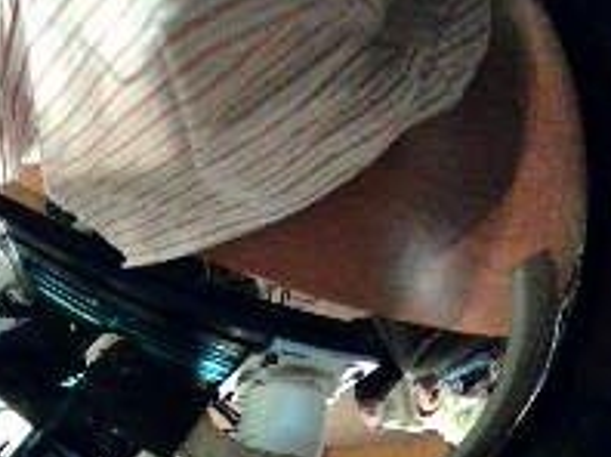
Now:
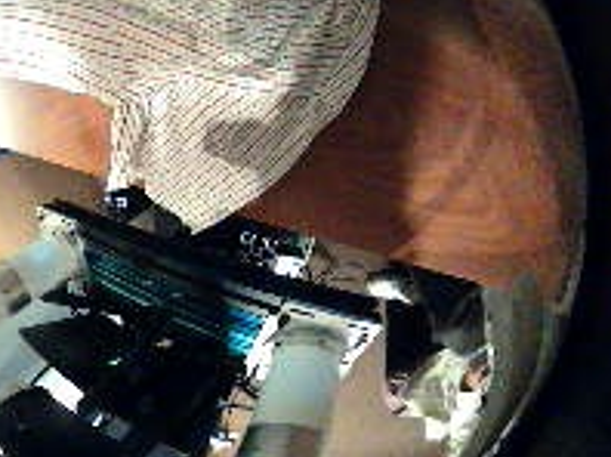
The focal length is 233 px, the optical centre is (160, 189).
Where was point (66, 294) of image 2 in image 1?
[6, 304]
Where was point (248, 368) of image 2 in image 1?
[221, 395]
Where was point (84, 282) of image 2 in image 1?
[24, 289]
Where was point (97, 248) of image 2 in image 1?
[34, 256]
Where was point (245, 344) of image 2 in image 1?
[218, 372]
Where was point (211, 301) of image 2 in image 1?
[180, 332]
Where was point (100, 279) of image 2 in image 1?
[42, 289]
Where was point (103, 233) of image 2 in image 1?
[40, 241]
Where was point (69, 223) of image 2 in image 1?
out of view
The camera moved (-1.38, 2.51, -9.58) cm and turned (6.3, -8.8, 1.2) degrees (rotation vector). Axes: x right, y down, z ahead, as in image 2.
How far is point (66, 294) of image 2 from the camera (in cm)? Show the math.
In image 1: (6, 304)
Lens distortion: too large to triangulate
Depth by eye: about 45.6 cm
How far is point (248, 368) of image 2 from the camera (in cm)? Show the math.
In image 1: (221, 395)
Lens distortion: too large to triangulate
Depth by eye: about 29.7 cm
